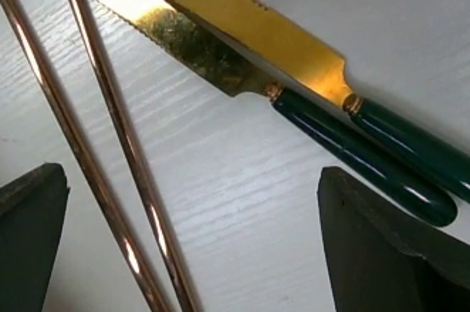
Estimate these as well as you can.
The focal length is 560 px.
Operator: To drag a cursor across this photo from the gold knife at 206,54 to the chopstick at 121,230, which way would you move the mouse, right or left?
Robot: Left.
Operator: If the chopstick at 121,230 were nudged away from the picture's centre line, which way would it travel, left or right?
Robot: Left.
